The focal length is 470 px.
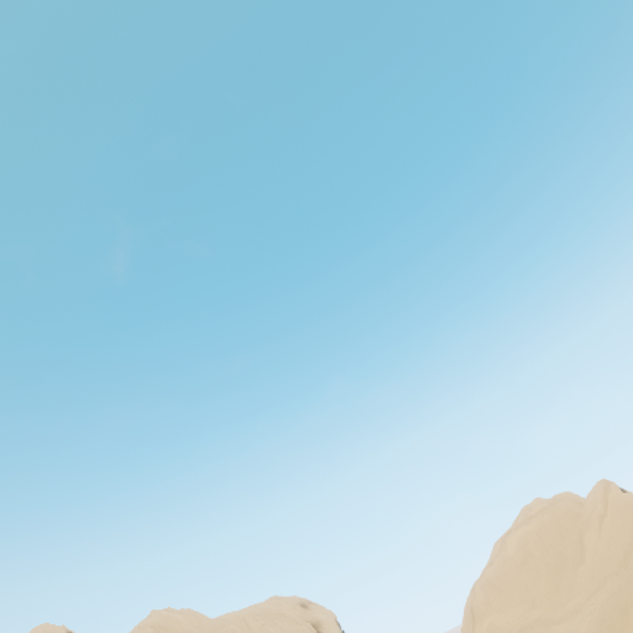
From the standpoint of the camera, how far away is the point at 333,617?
252 ft

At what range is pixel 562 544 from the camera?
19477 mm

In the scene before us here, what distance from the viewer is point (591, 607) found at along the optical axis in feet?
52.8

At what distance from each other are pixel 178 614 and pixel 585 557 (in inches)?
3093

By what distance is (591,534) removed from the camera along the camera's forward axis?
18.2m

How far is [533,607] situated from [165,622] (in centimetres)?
7677

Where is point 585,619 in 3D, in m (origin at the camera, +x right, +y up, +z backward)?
(8.96, -10.01, -15.88)

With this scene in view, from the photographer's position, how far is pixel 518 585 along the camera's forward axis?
2019 centimetres

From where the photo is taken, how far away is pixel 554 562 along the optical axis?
19.5 meters

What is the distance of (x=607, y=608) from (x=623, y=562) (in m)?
2.75

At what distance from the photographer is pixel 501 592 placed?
20.6 meters

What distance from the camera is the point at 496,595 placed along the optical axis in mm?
20635

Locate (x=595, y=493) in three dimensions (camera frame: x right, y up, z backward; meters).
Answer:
(11.09, -6.97, -18.71)

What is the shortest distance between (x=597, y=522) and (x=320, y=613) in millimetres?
71219

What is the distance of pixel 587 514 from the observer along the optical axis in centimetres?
1879

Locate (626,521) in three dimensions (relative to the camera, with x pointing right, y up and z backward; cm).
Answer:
(1128, -740, -1719)
